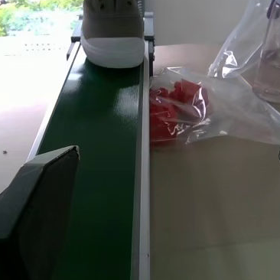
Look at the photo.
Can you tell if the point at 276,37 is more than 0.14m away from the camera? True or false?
true
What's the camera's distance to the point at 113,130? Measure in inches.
9.5in
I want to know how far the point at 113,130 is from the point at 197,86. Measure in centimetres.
15.5cm
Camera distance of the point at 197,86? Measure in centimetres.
35.4cm
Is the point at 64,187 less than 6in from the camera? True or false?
true
